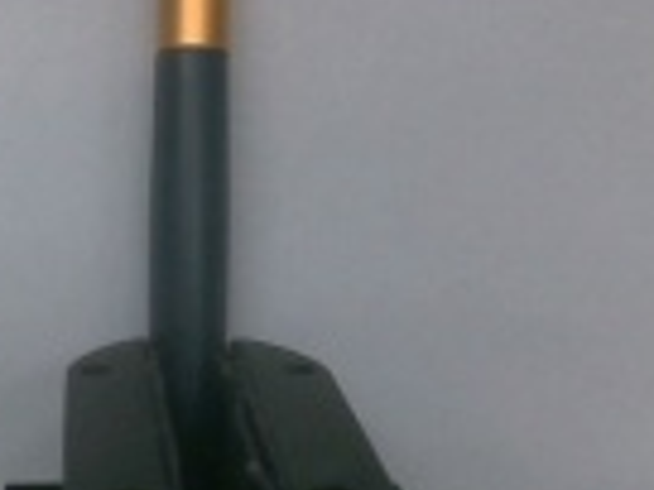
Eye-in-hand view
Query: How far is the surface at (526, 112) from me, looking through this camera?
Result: 11.7 centimetres
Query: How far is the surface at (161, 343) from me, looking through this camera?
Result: 10.0 centimetres
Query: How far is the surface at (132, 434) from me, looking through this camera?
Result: 7.6 centimetres
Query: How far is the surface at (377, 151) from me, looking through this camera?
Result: 11.3 centimetres
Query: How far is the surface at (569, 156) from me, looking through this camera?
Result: 11.7 centimetres
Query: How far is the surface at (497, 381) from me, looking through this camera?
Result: 11.3 centimetres
